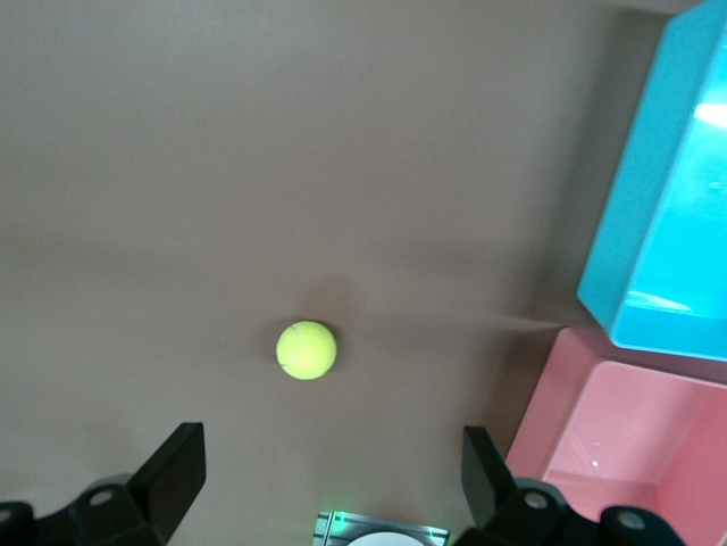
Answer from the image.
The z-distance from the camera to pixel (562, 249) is forty-five centimetres.
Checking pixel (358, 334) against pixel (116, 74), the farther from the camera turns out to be pixel (358, 334).
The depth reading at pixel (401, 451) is fifty-six centimetres.
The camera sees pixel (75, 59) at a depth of thirty-seven centimetres.
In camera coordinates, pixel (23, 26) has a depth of thirty-six centimetres.
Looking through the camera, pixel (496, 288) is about forty-seven centimetres away.
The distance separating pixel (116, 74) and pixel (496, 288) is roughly forty-one centimetres.
